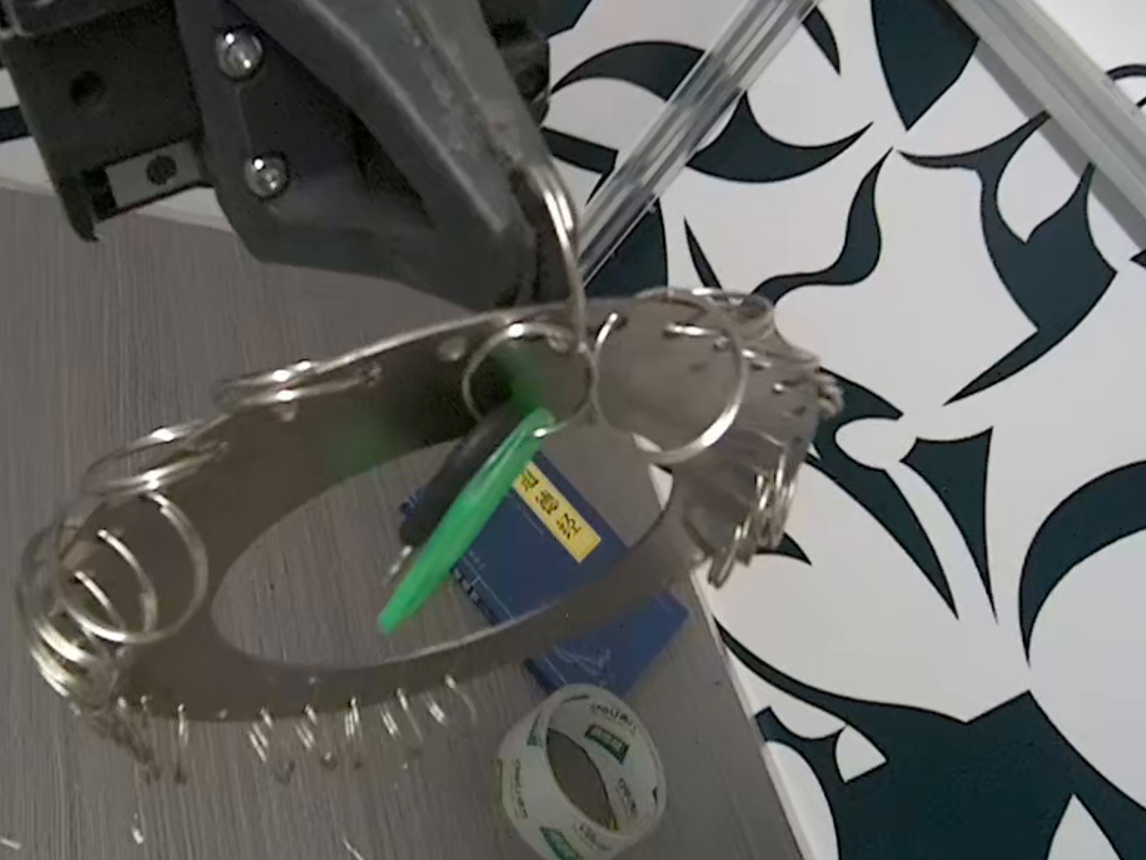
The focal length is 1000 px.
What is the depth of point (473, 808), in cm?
57.3
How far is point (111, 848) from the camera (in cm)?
46.8
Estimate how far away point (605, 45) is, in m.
0.813
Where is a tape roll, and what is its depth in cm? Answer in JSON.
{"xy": [577, 710], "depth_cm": 61.1}
